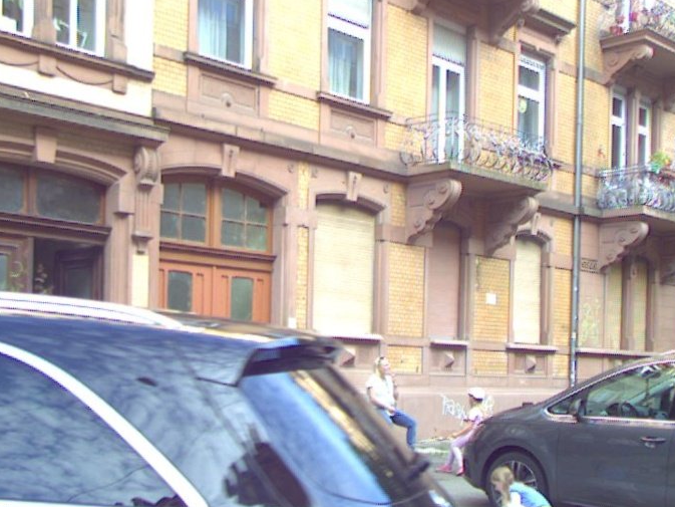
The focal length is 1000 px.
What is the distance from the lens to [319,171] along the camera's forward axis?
54.0 feet

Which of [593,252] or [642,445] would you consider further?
[593,252]

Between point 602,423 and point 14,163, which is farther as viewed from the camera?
point 14,163

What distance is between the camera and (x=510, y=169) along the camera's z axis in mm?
18331

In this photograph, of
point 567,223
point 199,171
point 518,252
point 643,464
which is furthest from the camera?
point 567,223

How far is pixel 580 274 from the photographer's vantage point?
2183 cm

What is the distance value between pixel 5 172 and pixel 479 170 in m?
7.97

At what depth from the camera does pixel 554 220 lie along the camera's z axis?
842 inches

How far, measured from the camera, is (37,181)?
13.0m

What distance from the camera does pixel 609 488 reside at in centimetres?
889

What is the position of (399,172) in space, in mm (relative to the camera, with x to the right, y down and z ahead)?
(1032, -1325, 17821)

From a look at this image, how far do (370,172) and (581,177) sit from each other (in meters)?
6.51

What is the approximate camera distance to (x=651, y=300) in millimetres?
24346

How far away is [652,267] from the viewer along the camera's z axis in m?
24.4

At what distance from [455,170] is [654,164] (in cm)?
623

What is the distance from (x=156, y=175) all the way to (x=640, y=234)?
1212 centimetres

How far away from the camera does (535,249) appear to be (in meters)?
21.2

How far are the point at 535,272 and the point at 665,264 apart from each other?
15.9 feet

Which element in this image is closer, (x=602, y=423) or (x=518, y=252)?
(x=602, y=423)

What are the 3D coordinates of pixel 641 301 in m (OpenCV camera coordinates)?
(6.94, 1.13, 23.98)

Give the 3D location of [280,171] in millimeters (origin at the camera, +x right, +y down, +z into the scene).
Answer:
(-931, -1219, 15780)

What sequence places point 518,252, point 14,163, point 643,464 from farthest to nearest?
point 518,252, point 14,163, point 643,464

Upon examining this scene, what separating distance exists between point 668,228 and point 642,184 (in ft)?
9.53
